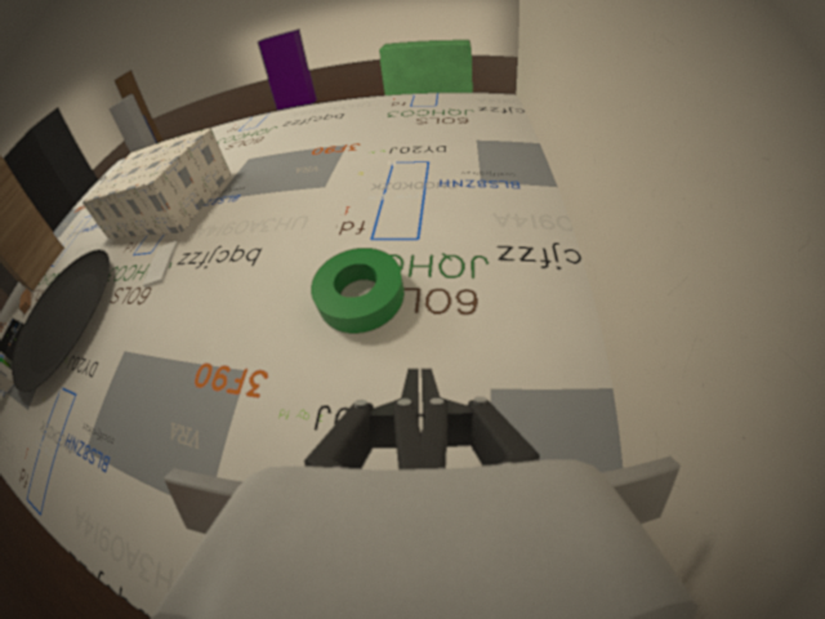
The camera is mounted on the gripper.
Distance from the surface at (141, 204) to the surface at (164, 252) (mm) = 74
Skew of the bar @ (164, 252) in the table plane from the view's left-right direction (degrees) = 80
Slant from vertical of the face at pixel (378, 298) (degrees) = 89
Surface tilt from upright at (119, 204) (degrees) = 0
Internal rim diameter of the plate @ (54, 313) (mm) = 221
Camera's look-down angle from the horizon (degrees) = 53
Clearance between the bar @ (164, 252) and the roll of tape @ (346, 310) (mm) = 193
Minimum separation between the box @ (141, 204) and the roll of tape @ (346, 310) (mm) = 233
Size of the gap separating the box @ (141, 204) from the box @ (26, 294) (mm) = 202
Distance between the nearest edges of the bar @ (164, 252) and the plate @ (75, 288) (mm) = 61
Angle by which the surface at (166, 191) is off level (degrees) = 90
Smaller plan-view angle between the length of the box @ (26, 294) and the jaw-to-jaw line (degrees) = 38
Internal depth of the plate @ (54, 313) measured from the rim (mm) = 13
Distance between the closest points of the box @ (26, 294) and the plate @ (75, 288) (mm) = 68
